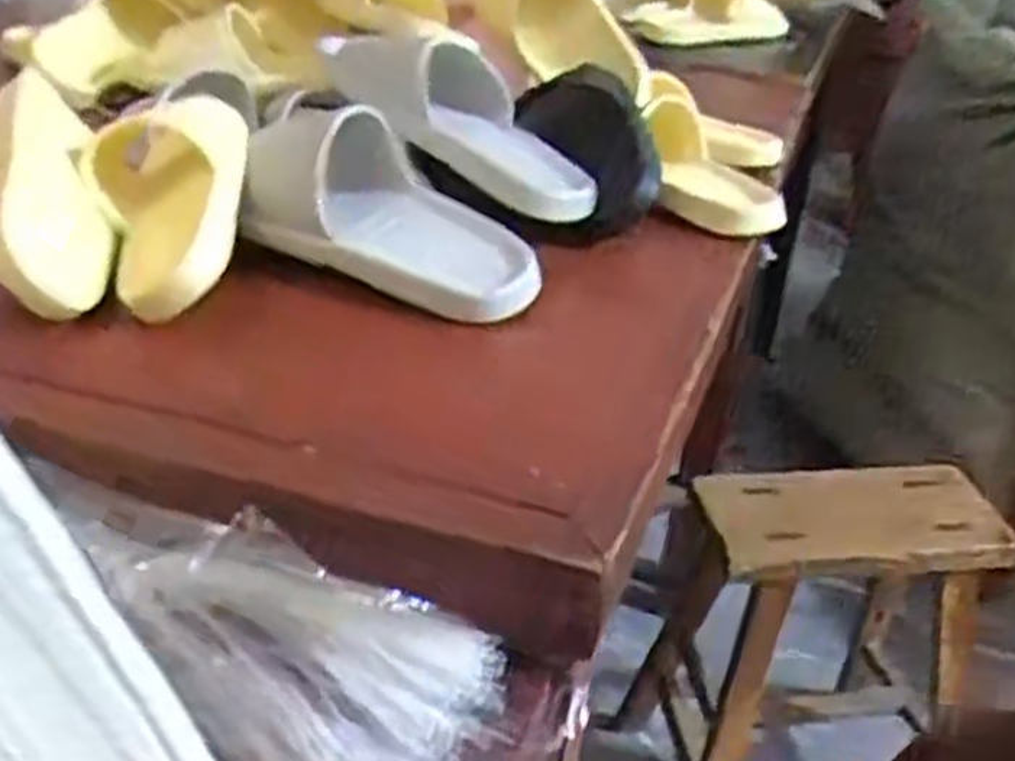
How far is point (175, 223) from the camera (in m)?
0.671
